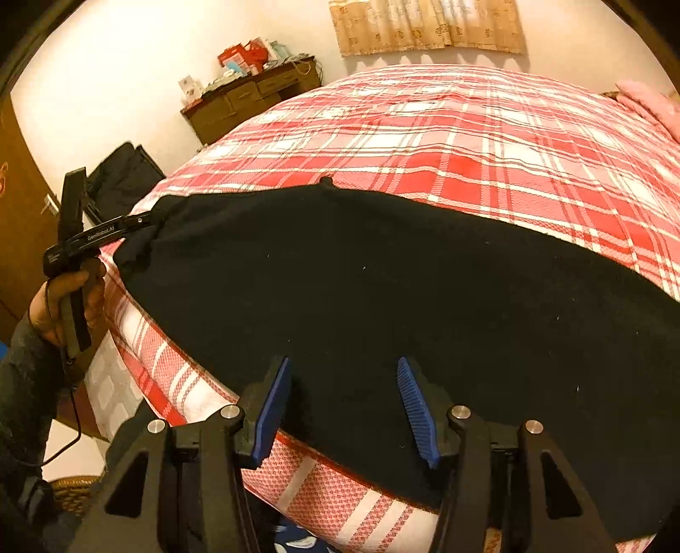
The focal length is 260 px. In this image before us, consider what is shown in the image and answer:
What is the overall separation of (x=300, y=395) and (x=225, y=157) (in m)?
0.42

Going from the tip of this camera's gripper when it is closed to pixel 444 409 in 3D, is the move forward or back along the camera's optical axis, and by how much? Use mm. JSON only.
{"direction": "back", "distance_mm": 53}

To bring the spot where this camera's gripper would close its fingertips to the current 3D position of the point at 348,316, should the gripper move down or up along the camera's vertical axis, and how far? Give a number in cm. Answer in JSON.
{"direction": "up", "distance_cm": 2.5}

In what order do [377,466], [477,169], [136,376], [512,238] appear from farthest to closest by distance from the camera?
[136,376] → [477,169] → [512,238] → [377,466]

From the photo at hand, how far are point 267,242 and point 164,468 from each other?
0.16 m

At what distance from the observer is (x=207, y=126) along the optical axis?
4.948ft

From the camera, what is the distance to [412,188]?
0.19 m

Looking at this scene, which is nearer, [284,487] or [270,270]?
[284,487]

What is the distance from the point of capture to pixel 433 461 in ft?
0.20

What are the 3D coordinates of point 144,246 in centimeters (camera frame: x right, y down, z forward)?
(-23.3, -5.5, 24.1)

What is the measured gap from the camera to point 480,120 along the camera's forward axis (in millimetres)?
257

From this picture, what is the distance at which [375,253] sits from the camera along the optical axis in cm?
14.7

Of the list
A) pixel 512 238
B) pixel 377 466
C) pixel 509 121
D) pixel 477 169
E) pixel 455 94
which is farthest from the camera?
pixel 455 94

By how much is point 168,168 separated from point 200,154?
5.502 ft

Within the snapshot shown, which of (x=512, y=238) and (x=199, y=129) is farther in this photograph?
(x=199, y=129)

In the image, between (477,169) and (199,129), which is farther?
(199,129)

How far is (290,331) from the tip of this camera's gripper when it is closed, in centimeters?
3.5

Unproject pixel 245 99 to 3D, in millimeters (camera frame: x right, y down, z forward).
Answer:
(-670, -1345, 1354)

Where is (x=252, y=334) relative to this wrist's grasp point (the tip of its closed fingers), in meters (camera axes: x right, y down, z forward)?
(-0.054, -0.012, 0.018)

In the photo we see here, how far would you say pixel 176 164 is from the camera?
159.8cm

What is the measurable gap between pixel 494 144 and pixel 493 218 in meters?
0.14

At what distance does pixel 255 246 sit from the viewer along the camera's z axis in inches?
7.41

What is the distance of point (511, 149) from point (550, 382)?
0.24m

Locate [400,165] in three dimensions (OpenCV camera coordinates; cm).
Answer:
(5.4, -11.7, 21.6)

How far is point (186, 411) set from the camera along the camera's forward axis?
150 mm

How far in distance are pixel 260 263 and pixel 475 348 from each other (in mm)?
144

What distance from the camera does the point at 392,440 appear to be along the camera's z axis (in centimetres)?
9.7
